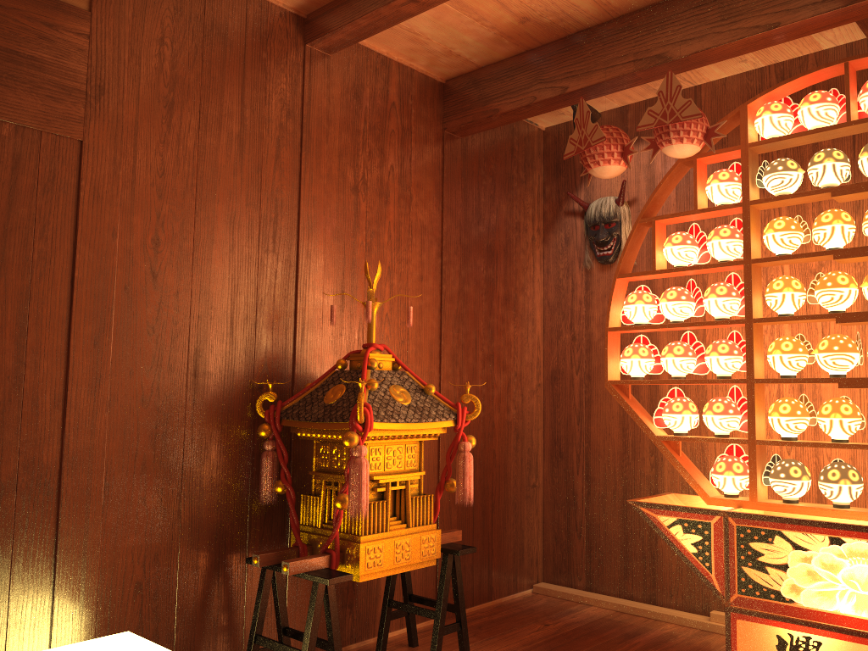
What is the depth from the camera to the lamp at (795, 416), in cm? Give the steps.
Edge pixels: (767, 416), (816, 416)
True size across the view: about 17.3 cm
Size in the image = 816 - 767 = 49 px
Focal length: about 750 px
Depth = focal length * true size / size in the image = 750 * 17.3 / 49 = 264.8 cm
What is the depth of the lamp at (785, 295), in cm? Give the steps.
Edge pixels: (764, 295), (806, 295)
True size across the view: about 15.2 cm
Size in the image = 806 - 764 = 42 px
Depth = focal length * true size / size in the image = 750 * 15.2 / 42 = 271.4 cm
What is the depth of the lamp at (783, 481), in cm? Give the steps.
Edge pixels: (768, 461), (805, 493)
True size across the view: about 17.4 cm
Size in the image = sqrt((805 - 768)^2 + (493 - 461)^2) = 49 px
Depth = focal length * true size / size in the image = 750 * 17.4 / 49 = 266.3 cm
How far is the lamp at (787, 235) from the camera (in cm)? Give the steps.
Edge pixels: (762, 235), (811, 235)
True size across the view: about 18.0 cm
Size in the image = 811 - 762 = 49 px
Depth = focal length * true size / size in the image = 750 * 18.0 / 49 = 275.5 cm
